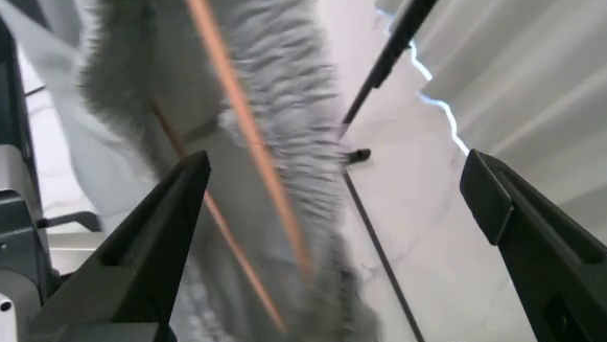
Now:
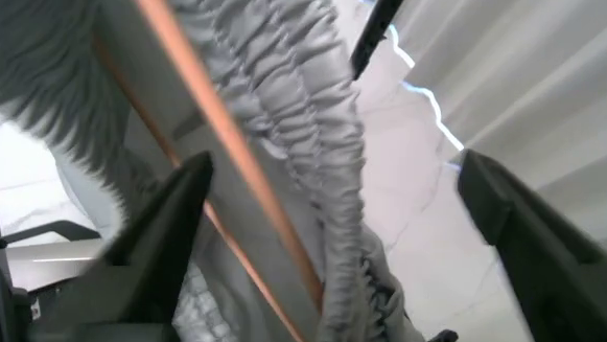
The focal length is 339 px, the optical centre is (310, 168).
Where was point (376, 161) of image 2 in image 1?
[390, 171]
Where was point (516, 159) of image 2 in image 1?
[533, 175]
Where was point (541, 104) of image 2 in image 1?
[560, 120]
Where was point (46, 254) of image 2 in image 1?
[67, 243]
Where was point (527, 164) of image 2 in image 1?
[543, 181]
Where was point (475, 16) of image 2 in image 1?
[496, 32]
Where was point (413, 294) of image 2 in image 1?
[424, 306]
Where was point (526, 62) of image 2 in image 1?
[545, 78]
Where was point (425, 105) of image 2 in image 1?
[441, 117]
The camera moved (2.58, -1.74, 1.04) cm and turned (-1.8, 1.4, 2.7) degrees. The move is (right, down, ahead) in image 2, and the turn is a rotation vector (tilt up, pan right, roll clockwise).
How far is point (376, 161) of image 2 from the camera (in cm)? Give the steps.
In image 1: (390, 171)
Lens distortion: small
Corrected for the turn = (390, 171) rotated by (1.8, -1.4, -2.7) degrees = (381, 157)
Shift in x = 381 − 376 = 5 px, too small to triangulate
Depth ≈ 128.0 cm
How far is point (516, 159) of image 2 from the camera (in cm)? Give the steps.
In image 1: (533, 175)
Lens distortion: small
Corrected for the turn = (533, 175) rotated by (1.8, -1.4, -2.7) degrees = (521, 154)
Shift in x = 521 − 516 = 5 px, too small to triangulate
Depth ≈ 117.3 cm
